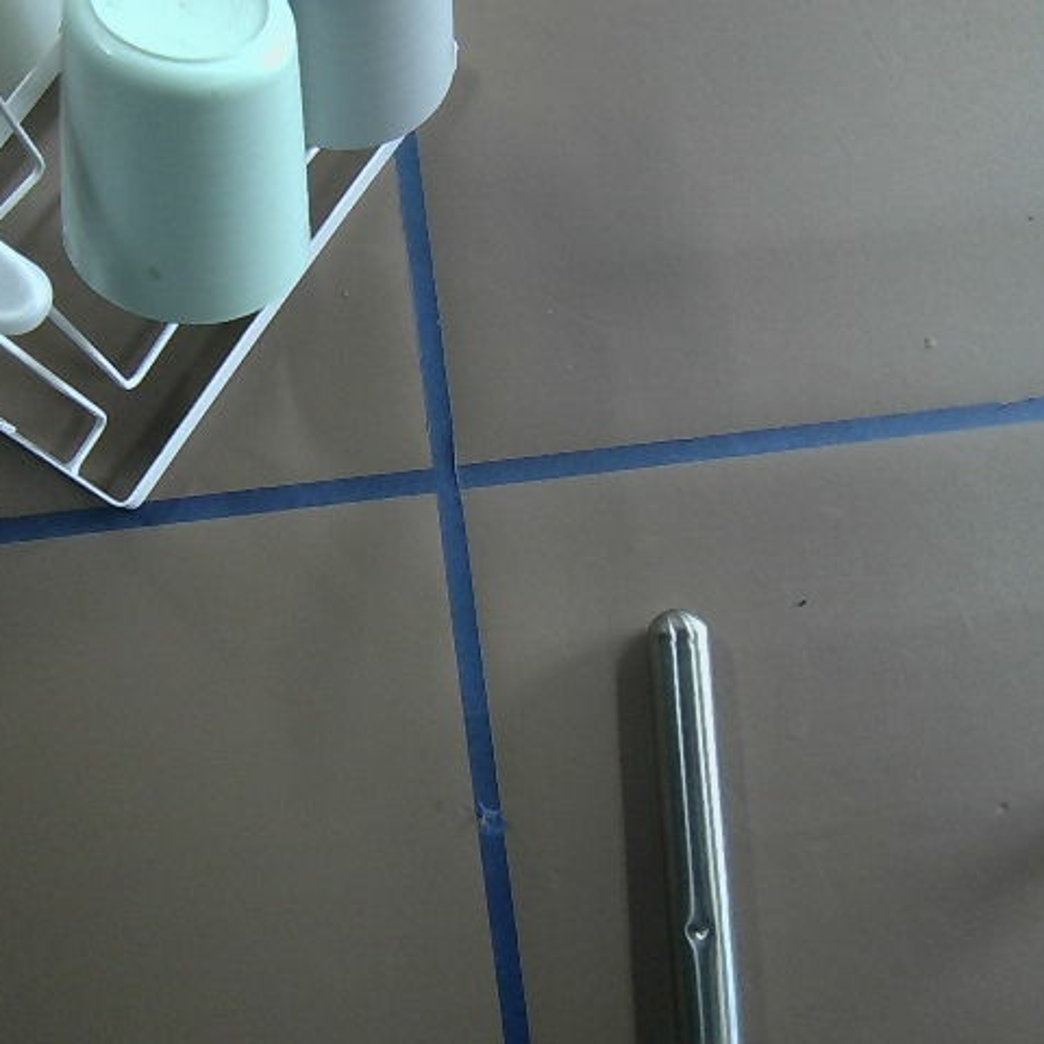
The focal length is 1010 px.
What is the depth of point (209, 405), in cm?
39.7
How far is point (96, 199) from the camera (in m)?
0.277
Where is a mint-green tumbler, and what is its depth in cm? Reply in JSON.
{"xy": [183, 157], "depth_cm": 26.1}
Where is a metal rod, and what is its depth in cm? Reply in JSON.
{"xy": [692, 792], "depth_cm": 38.1}
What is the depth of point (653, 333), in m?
0.411
